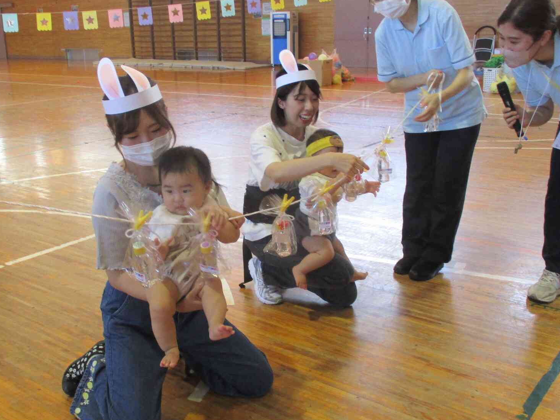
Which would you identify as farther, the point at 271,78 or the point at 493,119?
the point at 271,78

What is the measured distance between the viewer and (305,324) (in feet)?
8.94

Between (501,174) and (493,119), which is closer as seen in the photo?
(501,174)

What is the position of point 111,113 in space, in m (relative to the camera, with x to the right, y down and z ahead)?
(-0.56, -0.32, 1.95)

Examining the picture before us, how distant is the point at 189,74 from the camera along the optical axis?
1469 cm

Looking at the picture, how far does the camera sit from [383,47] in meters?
3.05

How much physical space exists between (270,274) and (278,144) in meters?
0.68

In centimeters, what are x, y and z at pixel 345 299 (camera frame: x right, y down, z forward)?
(31, 42, 283)

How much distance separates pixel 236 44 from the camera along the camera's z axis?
16412 mm

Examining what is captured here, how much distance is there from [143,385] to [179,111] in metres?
7.57

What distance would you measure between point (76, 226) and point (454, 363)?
109 inches

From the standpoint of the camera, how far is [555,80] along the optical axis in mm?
2613

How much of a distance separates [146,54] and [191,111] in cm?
991

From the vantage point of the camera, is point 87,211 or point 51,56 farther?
point 51,56

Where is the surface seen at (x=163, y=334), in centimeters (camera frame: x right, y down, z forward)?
(-39, 42, 196)

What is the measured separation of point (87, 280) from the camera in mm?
3188

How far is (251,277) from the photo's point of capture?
10.2ft

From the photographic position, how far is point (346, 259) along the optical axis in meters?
2.79

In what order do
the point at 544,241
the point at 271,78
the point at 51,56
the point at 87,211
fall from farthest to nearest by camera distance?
1. the point at 51,56
2. the point at 271,78
3. the point at 87,211
4. the point at 544,241

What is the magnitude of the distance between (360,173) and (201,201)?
0.73m

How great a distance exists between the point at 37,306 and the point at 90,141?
4409mm

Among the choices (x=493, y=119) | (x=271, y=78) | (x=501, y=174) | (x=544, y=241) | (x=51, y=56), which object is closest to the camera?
(x=544, y=241)

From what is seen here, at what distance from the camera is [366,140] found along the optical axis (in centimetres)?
663
